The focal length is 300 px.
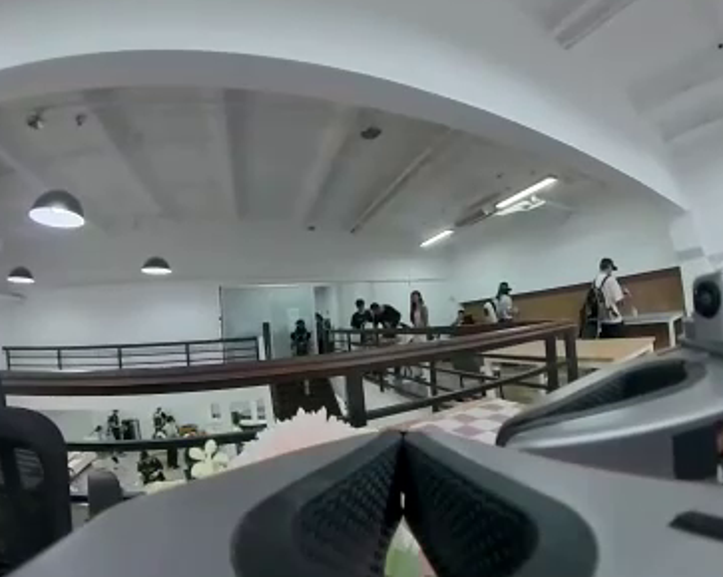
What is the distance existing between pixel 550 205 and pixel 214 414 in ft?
24.22

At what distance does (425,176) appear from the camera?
14.928 feet

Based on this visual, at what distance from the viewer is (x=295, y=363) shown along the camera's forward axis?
957 millimetres

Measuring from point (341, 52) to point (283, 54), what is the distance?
0.876 ft

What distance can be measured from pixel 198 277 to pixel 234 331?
4.553 ft

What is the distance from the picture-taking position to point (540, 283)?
16.504ft

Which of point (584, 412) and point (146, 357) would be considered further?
point (146, 357)

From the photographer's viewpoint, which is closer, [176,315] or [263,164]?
[263,164]

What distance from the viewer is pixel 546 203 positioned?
14.268ft

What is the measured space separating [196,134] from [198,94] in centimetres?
68.6

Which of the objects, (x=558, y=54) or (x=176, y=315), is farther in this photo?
(x=176, y=315)

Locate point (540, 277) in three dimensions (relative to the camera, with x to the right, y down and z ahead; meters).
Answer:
(3.322, -0.203, 5.028)

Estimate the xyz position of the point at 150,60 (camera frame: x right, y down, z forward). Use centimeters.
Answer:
(-85.9, -89.5, 90.5)

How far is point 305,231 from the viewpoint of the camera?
634.7 centimetres

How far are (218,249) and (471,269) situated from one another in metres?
5.28

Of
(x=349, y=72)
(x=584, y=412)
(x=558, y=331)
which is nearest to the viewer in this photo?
(x=584, y=412)

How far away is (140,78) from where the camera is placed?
38.42 inches

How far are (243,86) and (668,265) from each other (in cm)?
532.7

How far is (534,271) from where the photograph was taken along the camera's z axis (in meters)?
5.12

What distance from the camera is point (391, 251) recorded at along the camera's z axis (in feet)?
21.62

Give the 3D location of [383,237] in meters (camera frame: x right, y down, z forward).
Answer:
(0.477, -1.127, 6.577)

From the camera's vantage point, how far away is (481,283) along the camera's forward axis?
6.12 metres

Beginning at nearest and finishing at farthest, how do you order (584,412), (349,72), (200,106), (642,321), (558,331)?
(584,412)
(349,72)
(558,331)
(200,106)
(642,321)
